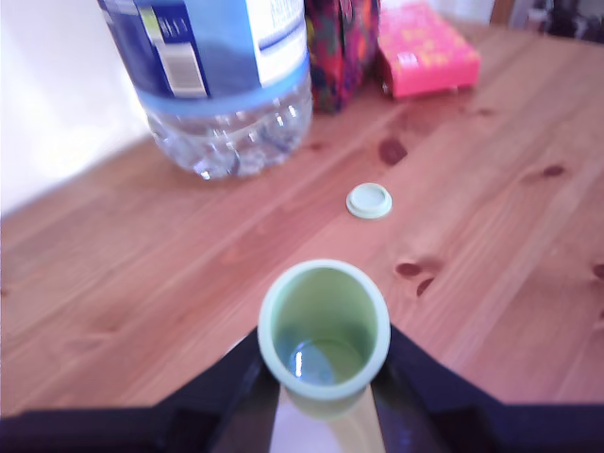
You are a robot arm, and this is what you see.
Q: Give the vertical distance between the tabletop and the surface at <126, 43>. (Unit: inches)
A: 4.9
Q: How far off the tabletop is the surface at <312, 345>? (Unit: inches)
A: 4.9
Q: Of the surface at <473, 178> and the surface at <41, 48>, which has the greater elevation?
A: surface at <41, 48>
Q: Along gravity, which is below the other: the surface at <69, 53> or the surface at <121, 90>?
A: surface at <121, 90>
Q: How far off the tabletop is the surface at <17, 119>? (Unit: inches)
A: 2.8
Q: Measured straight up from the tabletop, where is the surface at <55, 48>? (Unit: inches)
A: 4.3
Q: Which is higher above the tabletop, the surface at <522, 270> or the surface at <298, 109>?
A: surface at <298, 109>
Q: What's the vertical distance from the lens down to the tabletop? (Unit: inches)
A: 9.7
